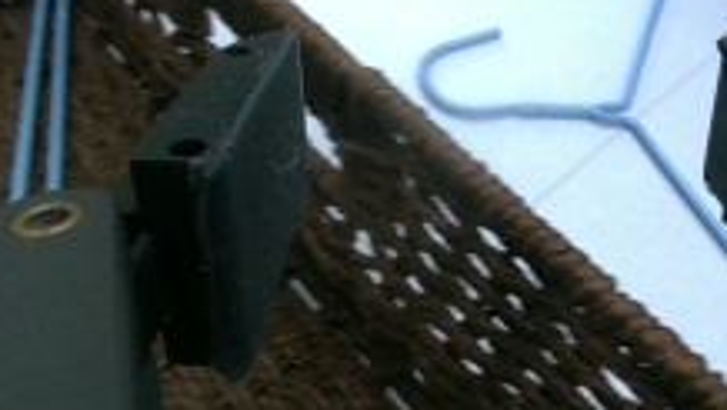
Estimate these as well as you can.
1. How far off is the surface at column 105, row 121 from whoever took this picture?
approx. 12.3 in
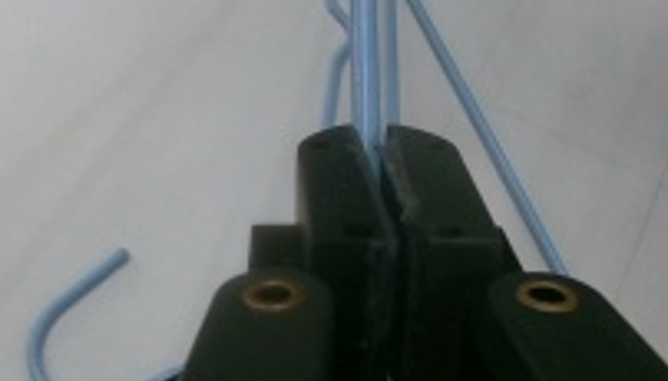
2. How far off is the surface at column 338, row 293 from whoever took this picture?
approx. 3.5 in
